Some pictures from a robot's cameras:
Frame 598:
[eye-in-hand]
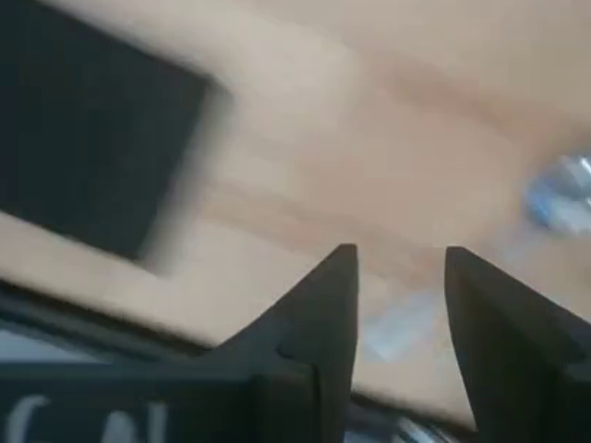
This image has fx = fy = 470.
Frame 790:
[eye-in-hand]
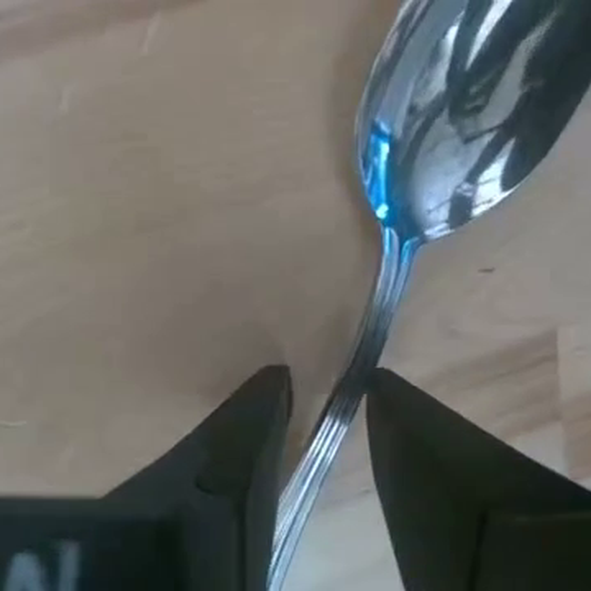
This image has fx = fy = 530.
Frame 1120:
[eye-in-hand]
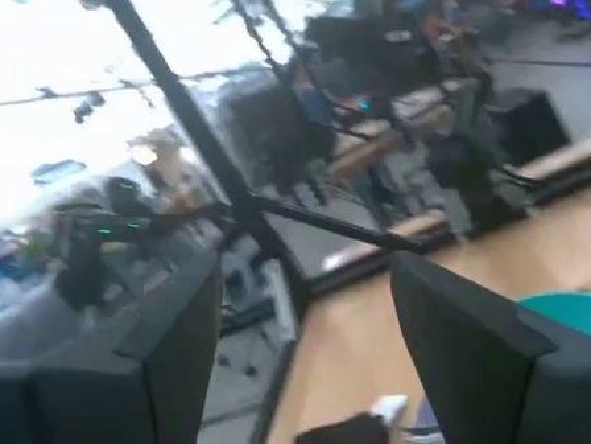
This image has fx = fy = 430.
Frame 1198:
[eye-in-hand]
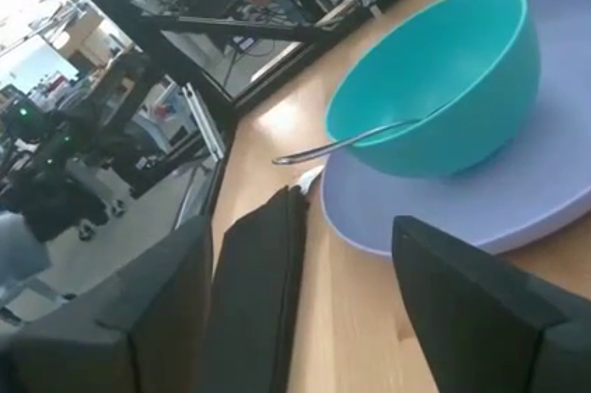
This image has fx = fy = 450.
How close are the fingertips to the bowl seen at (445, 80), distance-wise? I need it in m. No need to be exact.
Around 0.29 meters.

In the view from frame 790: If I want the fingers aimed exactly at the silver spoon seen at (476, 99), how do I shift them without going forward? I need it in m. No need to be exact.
0.02 meters right / 0.06 meters up.

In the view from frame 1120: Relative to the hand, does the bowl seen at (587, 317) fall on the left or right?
Right.

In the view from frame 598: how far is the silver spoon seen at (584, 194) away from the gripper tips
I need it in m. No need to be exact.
Around 0.20 meters.

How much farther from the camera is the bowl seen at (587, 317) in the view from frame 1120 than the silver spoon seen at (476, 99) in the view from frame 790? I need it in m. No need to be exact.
0.23 meters.

